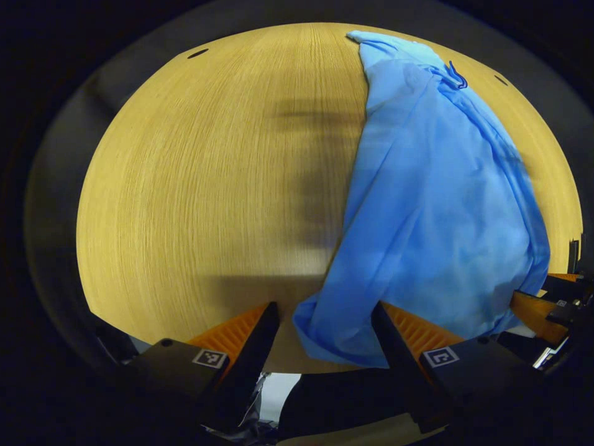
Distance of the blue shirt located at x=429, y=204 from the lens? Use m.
0.139 m
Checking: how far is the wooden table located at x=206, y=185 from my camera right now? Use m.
0.170 m
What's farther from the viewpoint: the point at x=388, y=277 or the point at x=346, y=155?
the point at x=346, y=155
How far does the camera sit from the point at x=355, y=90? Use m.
0.171 m
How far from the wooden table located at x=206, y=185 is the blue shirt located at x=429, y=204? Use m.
0.199 m
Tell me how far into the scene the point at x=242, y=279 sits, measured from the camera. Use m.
0.154 m
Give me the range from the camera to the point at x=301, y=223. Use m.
0.155 m
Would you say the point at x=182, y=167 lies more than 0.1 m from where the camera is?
yes
